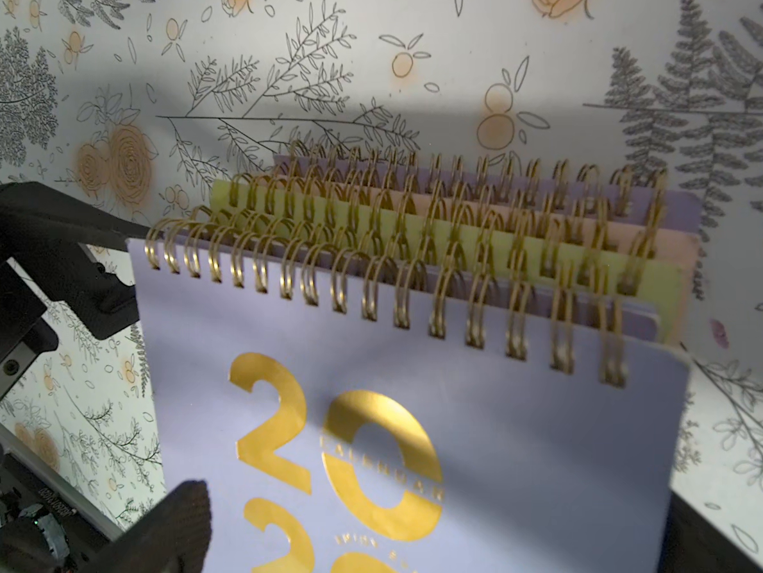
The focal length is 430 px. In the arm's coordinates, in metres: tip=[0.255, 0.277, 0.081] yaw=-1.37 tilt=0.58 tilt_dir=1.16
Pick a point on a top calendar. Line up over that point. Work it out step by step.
Top calendar: pixel (492, 435)
Spot straight below the gripper: (430, 484)
Gap right in the image ≈ 0.015 m
Gap up in the image ≈ 0.016 m
Image right, in the arm's axes = (cos(yaw), sin(yaw)) = (cos(-1.37), sin(-1.37)) = (0.199, -0.980)
Image up, in the arm's axes = (-sin(yaw), cos(yaw)) = (0.980, 0.199)
Move = gap right × image right + gap up × image up = 0.015 × (0.199, -0.980) + 0.016 × (0.980, 0.199) = (0.019, -0.012) m
Target = tip + move = (0.255, 0.277) + (0.019, -0.012) = (0.274, 0.265) m
Distance to move = √(0.019² + (-0.012)²) = 0.022 m
Already lined up (within 0.02 m)? 0.022 ≥ 0.02, so no
